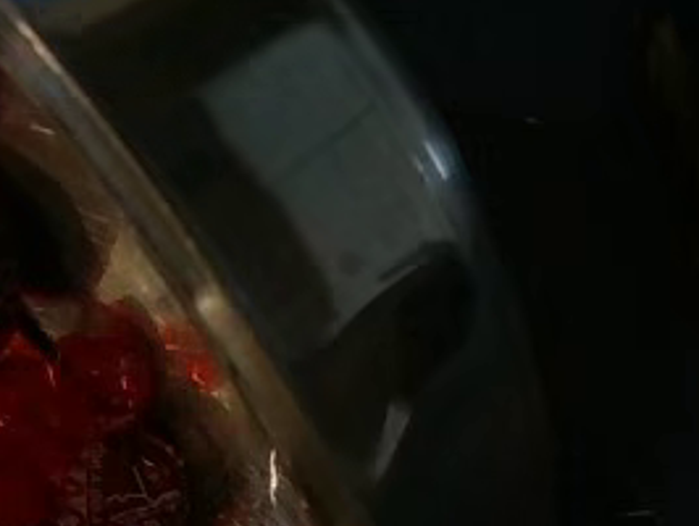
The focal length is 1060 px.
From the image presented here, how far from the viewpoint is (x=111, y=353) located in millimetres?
149

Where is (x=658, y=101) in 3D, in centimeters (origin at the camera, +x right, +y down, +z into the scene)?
(18.1, -9.4, 62.0)

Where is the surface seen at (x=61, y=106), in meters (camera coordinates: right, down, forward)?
(-0.017, -0.009, 0.067)

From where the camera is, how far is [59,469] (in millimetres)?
162

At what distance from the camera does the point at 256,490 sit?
0.497 feet

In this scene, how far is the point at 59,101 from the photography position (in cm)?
6.7

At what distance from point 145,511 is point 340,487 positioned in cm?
9.8

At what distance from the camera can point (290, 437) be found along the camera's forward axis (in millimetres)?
66

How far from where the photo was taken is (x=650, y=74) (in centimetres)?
62.0

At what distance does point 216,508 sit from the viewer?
0.509 feet

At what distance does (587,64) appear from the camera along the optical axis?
24.95 inches

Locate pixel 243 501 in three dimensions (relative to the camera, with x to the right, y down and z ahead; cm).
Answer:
(-1.6, 3.5, 15.5)

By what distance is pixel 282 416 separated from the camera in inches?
2.59
